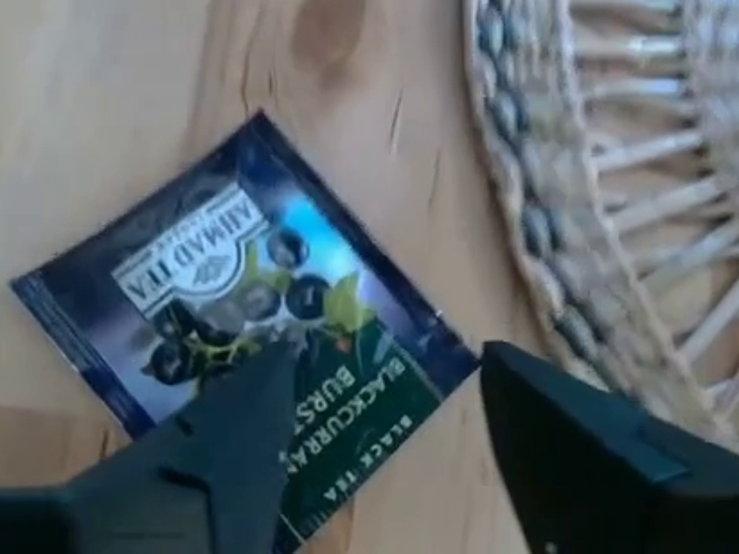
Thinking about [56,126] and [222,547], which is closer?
[222,547]

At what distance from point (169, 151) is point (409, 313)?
63mm

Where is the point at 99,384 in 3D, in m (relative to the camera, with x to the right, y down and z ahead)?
(-0.052, 0.021, 0.111)

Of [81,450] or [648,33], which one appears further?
[648,33]

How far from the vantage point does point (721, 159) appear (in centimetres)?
15.9

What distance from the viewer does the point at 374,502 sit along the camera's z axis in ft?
0.395

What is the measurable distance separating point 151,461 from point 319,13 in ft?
0.386

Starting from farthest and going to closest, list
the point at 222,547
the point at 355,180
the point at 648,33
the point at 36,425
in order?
the point at 648,33
the point at 355,180
the point at 36,425
the point at 222,547

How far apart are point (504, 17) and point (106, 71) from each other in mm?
99

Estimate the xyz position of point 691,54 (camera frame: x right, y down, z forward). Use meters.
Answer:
(0.089, -0.062, 0.165)

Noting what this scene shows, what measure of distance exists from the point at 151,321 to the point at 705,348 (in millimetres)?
129

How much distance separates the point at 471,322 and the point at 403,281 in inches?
0.73

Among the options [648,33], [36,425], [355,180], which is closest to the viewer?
[36,425]

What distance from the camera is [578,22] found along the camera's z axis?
6.29 inches

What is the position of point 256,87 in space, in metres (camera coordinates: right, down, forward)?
(-0.026, -0.044, 0.134)

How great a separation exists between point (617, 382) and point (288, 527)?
79 mm

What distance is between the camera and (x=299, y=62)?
0.138 meters

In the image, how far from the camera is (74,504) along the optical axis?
3.4cm

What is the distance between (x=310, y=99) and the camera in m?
0.137

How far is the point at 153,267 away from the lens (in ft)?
0.386

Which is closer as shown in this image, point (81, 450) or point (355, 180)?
point (81, 450)

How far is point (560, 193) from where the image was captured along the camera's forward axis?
0.144 meters

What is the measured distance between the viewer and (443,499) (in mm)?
124
